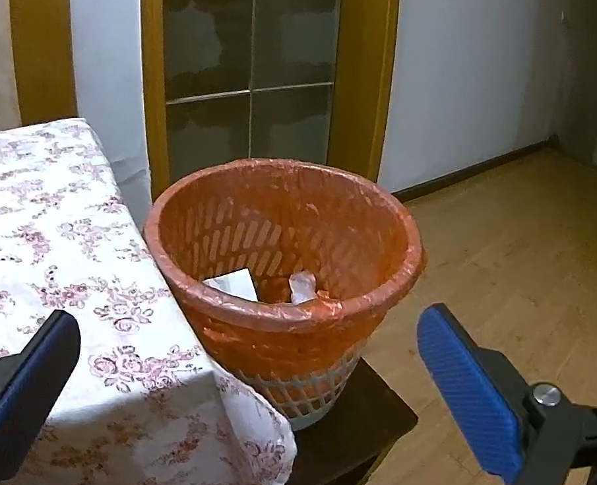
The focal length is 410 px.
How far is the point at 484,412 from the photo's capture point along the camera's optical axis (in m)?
0.078

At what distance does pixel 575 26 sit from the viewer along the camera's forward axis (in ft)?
8.907

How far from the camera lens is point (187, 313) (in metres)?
0.319

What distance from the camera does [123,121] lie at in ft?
3.421

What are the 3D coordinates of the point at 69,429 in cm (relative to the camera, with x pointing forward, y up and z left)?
(19.1, -11.4, 12.7)

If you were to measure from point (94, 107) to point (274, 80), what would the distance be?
2.784 ft

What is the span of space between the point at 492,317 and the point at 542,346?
0.238m

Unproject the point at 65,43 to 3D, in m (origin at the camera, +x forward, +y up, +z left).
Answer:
(0.815, 0.494, 0.582)

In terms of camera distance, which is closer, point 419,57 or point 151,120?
point 151,120

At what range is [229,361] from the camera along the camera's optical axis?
0.333 metres

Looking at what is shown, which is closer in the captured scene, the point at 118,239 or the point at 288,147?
the point at 118,239

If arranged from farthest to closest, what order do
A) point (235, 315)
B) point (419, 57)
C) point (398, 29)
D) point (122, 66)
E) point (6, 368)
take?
point (419, 57), point (398, 29), point (122, 66), point (235, 315), point (6, 368)

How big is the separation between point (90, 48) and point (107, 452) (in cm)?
101.2

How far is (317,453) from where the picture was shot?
47.5 cm

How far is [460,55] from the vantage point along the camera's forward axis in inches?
72.36

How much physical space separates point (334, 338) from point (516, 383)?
0.249 meters

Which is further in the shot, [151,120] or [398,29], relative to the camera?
[398,29]

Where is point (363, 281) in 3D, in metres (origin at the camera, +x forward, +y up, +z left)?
(0.514, -0.050, -0.083)

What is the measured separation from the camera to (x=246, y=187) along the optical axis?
1.690 ft

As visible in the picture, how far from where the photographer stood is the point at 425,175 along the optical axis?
2.136 metres

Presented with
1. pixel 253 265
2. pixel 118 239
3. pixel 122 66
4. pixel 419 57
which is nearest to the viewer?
pixel 118 239

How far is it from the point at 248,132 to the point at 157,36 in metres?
0.736

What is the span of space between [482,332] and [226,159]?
1.228 meters
